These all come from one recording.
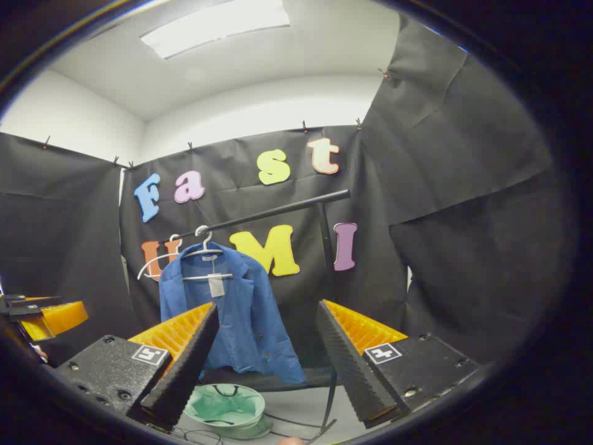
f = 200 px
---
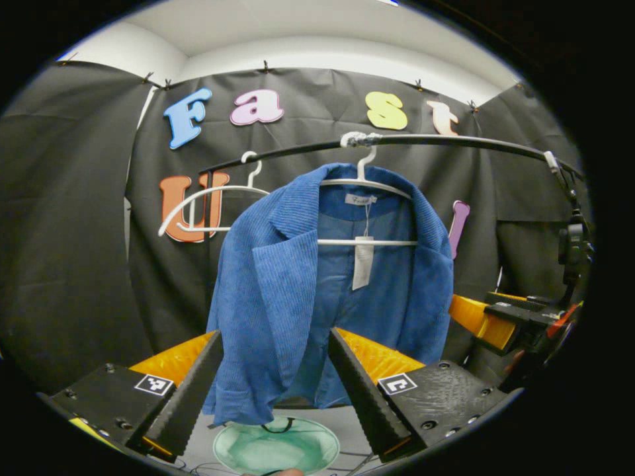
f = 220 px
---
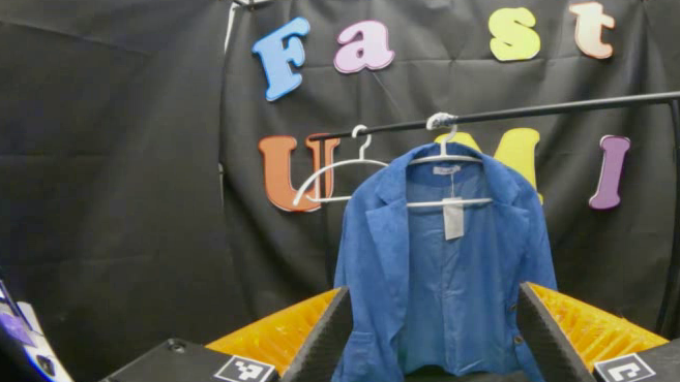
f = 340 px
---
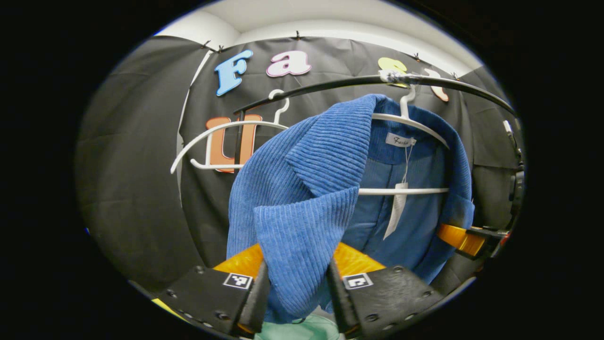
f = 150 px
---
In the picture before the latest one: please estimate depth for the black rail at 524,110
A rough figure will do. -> 43 cm.
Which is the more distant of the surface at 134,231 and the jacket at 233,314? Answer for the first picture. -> The surface at 134,231.
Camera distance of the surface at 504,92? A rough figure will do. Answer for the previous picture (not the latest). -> 90 cm.
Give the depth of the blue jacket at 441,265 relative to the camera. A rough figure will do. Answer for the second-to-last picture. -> 61 cm.
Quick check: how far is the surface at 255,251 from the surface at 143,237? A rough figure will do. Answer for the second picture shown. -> 81 cm.
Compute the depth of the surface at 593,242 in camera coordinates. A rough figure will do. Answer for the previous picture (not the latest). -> 85 cm.
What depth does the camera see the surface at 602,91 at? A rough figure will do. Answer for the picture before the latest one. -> 75 cm.
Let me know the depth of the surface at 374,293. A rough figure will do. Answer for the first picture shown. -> 113 cm.
